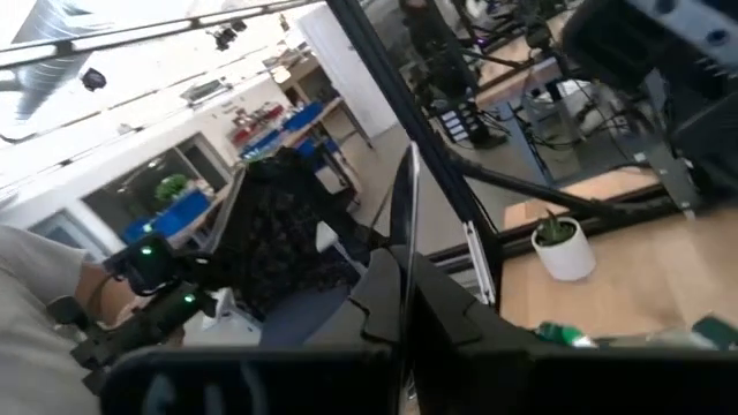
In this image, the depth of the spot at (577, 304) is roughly 55.2 cm.
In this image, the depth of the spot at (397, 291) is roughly 8.0 cm.
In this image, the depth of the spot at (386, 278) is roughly 8.5 cm.
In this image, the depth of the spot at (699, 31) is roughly 14.0 cm.
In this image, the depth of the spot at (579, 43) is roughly 15.2 cm.
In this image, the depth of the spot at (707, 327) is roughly 31.0 cm.
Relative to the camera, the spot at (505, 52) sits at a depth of 214.3 cm.
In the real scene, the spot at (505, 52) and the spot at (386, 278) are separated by 237.8 cm, point to point.
